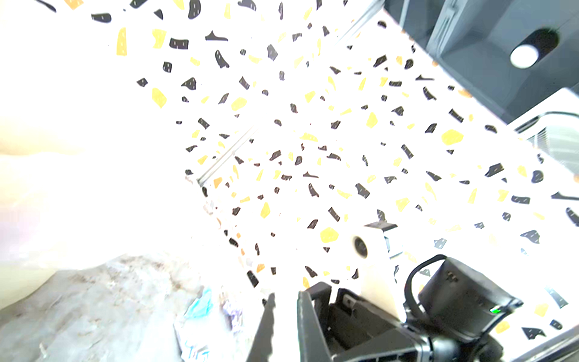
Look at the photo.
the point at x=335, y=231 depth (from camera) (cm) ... 71.7
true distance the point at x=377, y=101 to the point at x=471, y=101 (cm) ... 27.6
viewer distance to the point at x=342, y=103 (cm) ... 75.6
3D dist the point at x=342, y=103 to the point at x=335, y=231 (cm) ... 43.8
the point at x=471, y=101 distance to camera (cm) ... 64.7
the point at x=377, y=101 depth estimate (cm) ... 72.3
